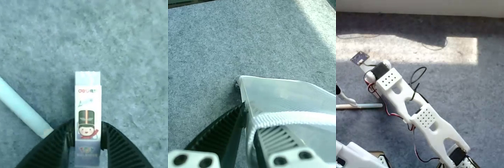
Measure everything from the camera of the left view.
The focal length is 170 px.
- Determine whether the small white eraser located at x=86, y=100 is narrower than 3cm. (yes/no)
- yes
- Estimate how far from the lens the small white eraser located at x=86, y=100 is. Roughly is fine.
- As far as I can tell, the small white eraser located at x=86, y=100 is 11cm from the camera.
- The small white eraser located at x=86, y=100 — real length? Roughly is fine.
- The longest measurement of the small white eraser located at x=86, y=100 is around 7cm.
